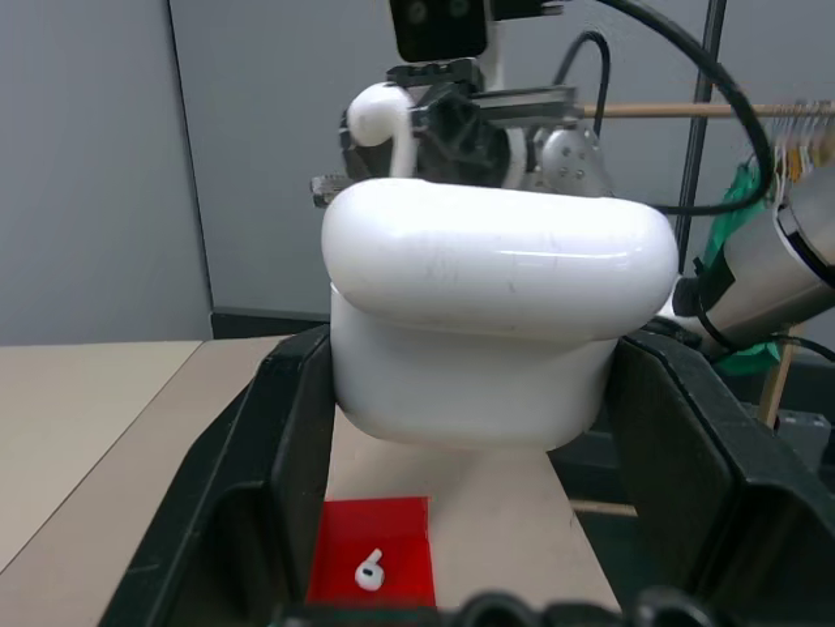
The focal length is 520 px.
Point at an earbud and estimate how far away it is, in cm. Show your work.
Position in the image: (369, 575)
Endpoints: (369, 555), (369, 591)
Size in pixels = 591 - 555 = 36 px
True size ≈ 2.1 cm
Depth = focal length × true size / size in pixels = 520 × 2.1 / 36 = 30.3 cm
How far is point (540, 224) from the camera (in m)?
0.073
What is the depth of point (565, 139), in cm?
29.9
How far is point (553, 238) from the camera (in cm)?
7.2
